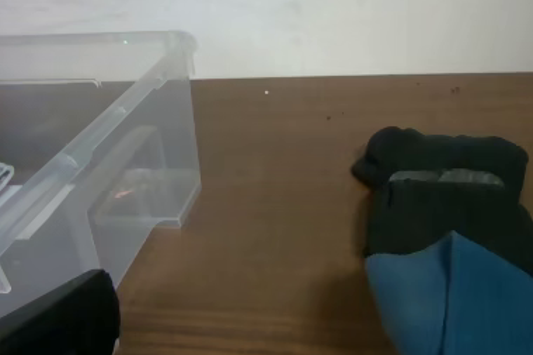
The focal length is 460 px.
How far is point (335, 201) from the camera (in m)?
0.39
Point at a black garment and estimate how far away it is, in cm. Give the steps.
Pixel: (403, 150)
Edges: (365, 155), (525, 171)
Size in the image = sqrt((525 - 365)^2 + (171 - 155)^2) = 161 px
Physical size: about 13.7 cm
Distance from the camera = focal length * physical size / size in the image = 460 * 13.7 / 161 = 39.1 cm
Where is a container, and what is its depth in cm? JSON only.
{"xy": [110, 148], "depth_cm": 26.0}
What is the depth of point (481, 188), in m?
0.34
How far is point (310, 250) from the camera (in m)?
0.34
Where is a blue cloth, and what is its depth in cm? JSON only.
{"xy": [478, 324], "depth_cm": 20.0}
